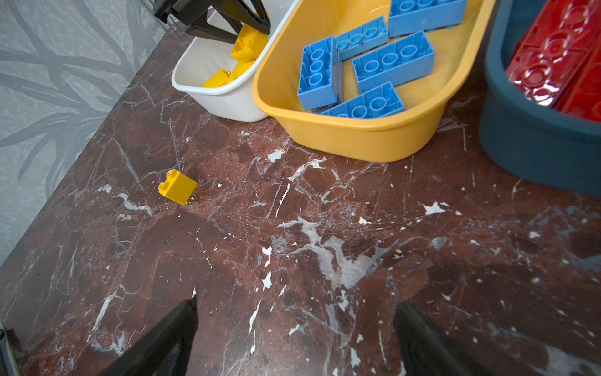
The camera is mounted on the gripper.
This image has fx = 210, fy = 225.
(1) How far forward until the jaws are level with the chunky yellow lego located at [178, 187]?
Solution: roughly 17.0 centimetres
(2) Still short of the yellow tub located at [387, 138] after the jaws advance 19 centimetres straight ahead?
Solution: no
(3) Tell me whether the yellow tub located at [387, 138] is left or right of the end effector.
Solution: right
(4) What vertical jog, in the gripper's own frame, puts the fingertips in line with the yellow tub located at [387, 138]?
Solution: 5.2 centimetres up
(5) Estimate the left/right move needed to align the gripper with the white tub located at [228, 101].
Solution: 6.8 centimetres left
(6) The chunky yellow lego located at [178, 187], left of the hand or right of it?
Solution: left
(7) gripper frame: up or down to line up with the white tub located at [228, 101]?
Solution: up
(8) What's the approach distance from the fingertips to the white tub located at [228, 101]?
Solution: roughly 18.9 centimetres
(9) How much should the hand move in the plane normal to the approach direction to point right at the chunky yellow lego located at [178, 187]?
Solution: 13.5 centimetres left, then 2.6 centimetres down
